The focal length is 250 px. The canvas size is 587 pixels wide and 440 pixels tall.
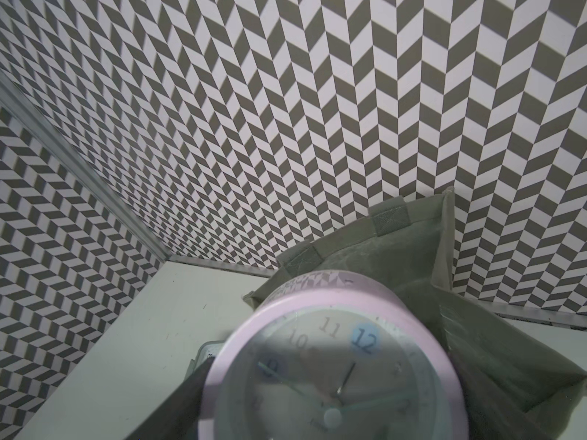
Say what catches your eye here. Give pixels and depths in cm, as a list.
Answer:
- pink alarm clock [329, 361]: 8.9 cm

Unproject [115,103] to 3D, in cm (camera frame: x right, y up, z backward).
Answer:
(-31.5, 19.1, -46.9)

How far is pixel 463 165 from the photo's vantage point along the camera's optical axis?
0.30m

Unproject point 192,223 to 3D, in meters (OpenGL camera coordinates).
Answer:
(-0.253, -0.009, -0.646)

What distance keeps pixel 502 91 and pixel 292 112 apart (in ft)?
0.78

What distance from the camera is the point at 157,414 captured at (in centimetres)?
6.7

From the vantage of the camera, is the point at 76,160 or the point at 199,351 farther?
the point at 76,160

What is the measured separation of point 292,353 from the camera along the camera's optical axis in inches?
3.56

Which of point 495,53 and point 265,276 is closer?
point 495,53

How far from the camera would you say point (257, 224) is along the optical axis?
545 mm

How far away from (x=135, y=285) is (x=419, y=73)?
89.1 cm

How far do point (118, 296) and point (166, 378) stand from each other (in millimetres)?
373

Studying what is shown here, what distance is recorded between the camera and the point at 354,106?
1.002 ft

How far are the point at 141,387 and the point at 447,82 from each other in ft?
2.31

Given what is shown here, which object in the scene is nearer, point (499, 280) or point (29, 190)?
point (499, 280)

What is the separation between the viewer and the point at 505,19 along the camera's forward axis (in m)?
0.21

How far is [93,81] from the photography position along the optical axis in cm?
45.4

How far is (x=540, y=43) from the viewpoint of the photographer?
0.672ft
